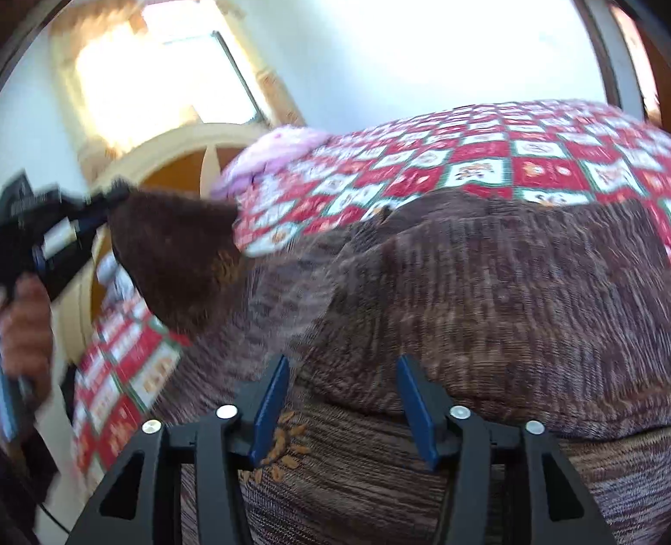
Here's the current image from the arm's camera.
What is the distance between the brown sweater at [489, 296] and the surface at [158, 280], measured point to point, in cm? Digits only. 26.1
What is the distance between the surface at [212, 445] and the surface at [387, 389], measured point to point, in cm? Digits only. 7.9
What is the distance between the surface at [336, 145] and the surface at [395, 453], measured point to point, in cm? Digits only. 116.9
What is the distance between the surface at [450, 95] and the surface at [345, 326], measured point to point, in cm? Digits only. 211.5
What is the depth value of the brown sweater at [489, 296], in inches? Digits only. 4.7
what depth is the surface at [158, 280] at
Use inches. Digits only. 8.3
